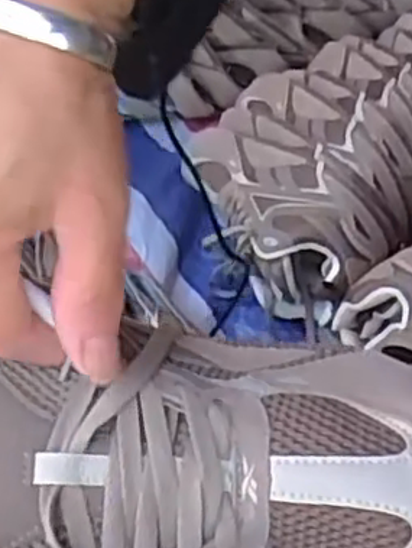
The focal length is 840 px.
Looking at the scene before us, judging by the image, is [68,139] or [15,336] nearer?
[68,139]

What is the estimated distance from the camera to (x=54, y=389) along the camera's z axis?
28.9 cm

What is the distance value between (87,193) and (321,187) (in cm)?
57.7

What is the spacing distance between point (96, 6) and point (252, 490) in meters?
0.163

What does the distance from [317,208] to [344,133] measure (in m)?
0.098

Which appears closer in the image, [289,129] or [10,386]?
[10,386]

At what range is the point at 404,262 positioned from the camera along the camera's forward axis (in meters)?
0.740

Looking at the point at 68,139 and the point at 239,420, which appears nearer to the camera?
the point at 68,139

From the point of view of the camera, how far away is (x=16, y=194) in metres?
0.237

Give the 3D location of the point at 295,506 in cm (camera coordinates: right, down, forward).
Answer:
(2.9, 7.6, 28.0)

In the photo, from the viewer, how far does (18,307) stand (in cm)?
26.1

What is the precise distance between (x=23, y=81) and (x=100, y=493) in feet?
0.441

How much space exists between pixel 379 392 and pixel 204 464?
69 millimetres

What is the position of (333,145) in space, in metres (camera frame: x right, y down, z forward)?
(0.123, -0.127, 0.836)

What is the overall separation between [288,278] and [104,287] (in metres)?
0.568

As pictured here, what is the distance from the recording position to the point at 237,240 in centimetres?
82.3

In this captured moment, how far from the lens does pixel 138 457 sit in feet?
0.925

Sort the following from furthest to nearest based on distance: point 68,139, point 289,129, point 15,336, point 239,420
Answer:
1. point 289,129
2. point 239,420
3. point 15,336
4. point 68,139

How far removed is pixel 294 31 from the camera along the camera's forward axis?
1040 millimetres

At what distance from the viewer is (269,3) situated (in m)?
1.010

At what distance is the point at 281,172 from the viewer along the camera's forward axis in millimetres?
833

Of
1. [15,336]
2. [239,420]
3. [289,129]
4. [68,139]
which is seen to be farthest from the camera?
[289,129]

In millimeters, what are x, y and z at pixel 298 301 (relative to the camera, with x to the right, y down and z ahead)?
(92, 27, 859)
